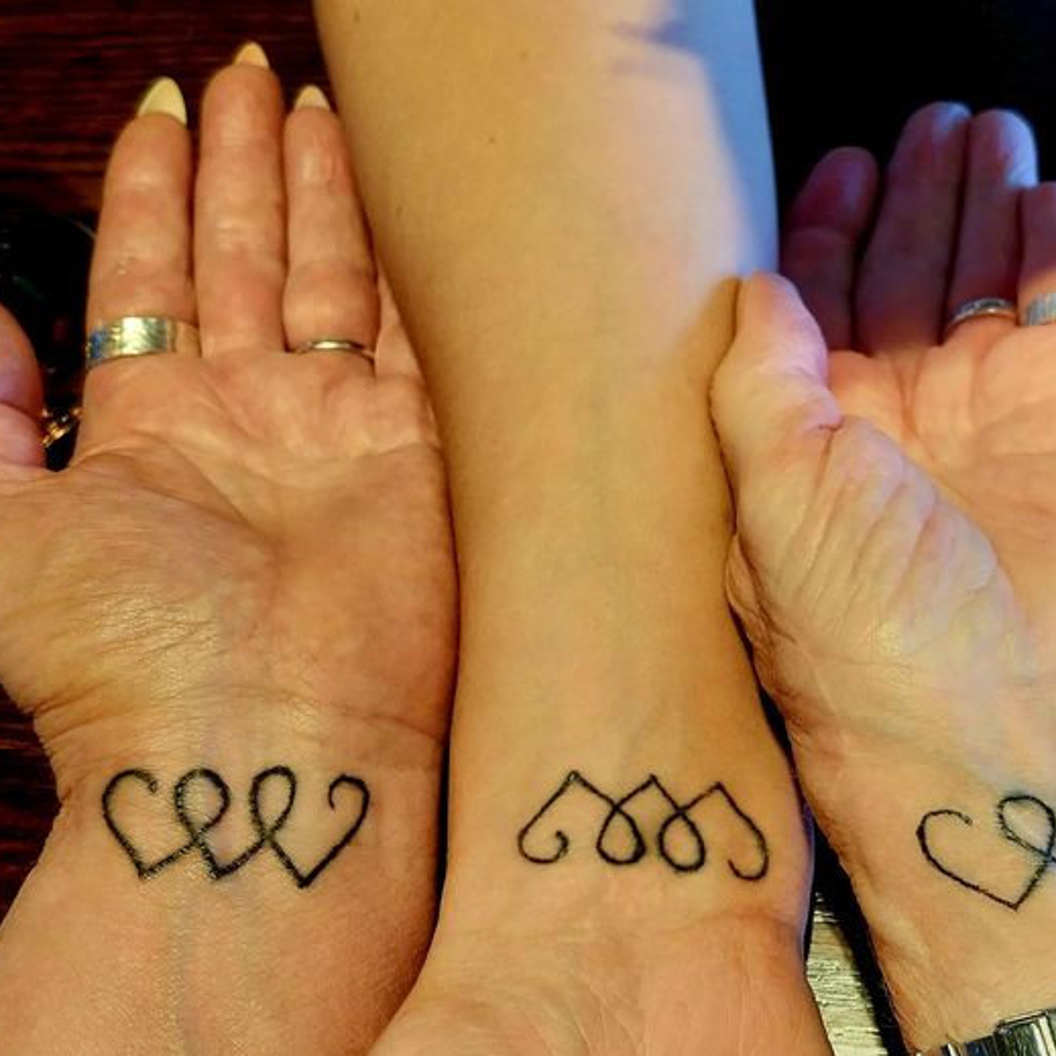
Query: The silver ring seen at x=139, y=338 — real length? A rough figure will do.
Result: 2 centimetres
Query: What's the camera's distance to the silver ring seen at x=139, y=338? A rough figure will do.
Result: 31 centimetres
